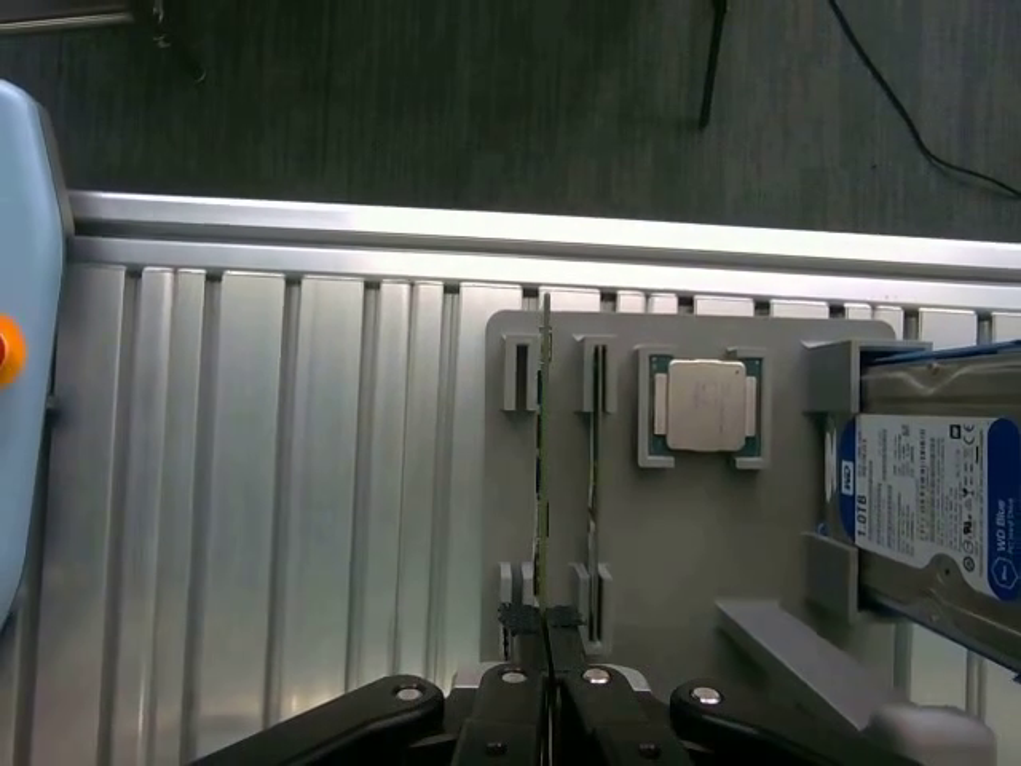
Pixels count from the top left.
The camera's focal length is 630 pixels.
Input: the square silver processor broader than 0.8 inches
A) No B) Yes
Output: B)
Input: What distance is the square silver processor from the camera at?
A) 6 inches B) 12 inches
Output: B)
